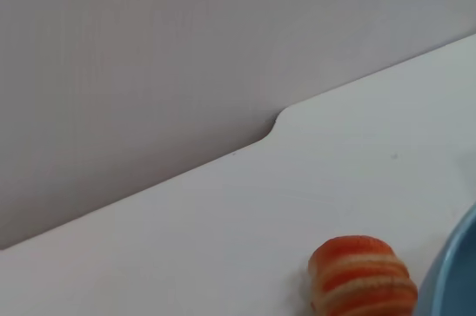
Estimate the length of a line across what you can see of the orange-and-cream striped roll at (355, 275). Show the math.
Physical size ~ 5.5 cm
Edge pixels: (311, 275), (408, 275)
Apparent size = 408 - 311 = 97 px
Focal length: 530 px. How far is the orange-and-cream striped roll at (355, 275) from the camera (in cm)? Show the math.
Depth = focal length * physical size / apparent size = 530 * 5.5 / 97 = 30.1 cm
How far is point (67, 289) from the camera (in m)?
0.30
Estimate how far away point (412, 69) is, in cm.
59.2
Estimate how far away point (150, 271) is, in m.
0.32
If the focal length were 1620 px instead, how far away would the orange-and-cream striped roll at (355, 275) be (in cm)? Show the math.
Depth = focal length * physical size / apparent size = 1620 * 5.5 / 97 = 91.9 cm
